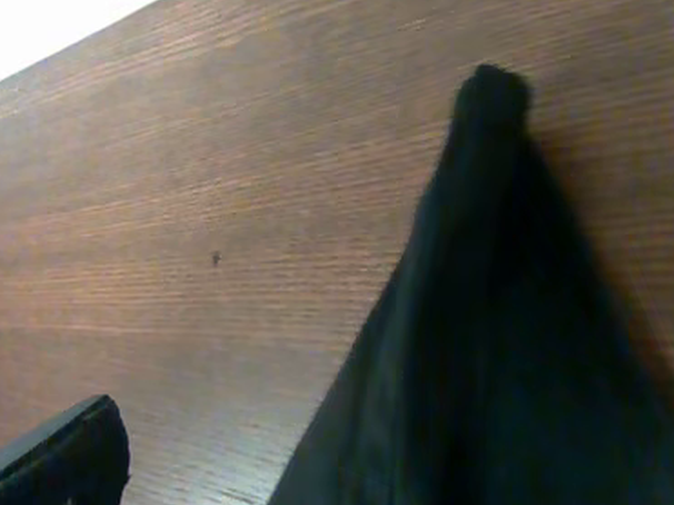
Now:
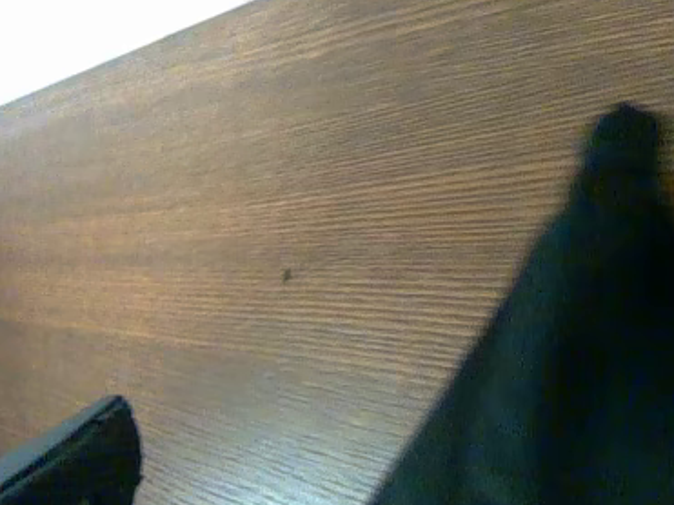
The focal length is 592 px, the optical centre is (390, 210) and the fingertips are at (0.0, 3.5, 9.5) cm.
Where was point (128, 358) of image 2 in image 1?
[75, 353]
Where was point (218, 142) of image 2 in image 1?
[147, 134]
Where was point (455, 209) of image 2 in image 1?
[361, 182]
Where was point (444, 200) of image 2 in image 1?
[352, 174]
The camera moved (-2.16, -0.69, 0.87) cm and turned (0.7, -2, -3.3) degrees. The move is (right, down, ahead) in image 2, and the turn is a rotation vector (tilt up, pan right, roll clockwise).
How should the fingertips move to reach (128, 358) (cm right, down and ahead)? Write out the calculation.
Same point in image 1: (75, 353)
Lens distortion: small
With the camera's turn undone = (75, 353) rotated by (-0.7, 2, 3.3) degrees = (92, 341)
Shift in x = 92 - 128 = -36 px
Pixels from centre = 92 - 390 = -298 px
Depth = (focal length × move right - pixels from centre × move ahead) / shift = (592 × (-2.16) - (-298) × 0.87) / (-36) = (-1278.72 - (-259.26)) / (-36) = -1019.46 / (-36) = 28.3 cm
Right of the camera ≈ -12.7 cm
Down from the camera ≈ 7.1 cm
From the fingertips = (right, down, depth) - fingertips = (-12.7, 7.1, 28.3) - (0.0, 3.5, 9.5) = (-12.7, 3.6, 18.8) cm
If I closed now, would that point be between the fingertips? no
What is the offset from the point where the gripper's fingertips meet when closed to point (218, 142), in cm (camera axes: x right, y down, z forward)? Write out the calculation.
Same point in image 1: (147, 134)
Lens distortion: small
With the camera's turn undone = (147, 134) rotated by (-0.7, 2, 3.3) degrees = (176, 129)
Shift in x = 176 - 218 = -42 px
Pixels from centre = 176 - 390 = -214 px
Depth = (focal length × move right - pixels from centre × move ahead) / shift = (592 × (-2.16) - (-214) × 0.87) / (-42) = (-1278.72 - (-186.18)) / (-42) = -1092.54 / (-42) = 26.0 cm
Right of the camera = (x - centre x) × depth / focal length = (218 - 390) × 26.0 / 592 = -7.6 cm
Down from the camera = (y - centre y) × depth / focal length = (142 - 210) × 26.0 / 592 = -3.0 cm
From the fingertips = (right, down, depth) - fingertips = (-7.6, -3.0, 26.0) - (0.0, 3.5, 9.5) = (-7.6, -6.5, 16.5) cm
If I closed now, would that point be between the fingertips? no
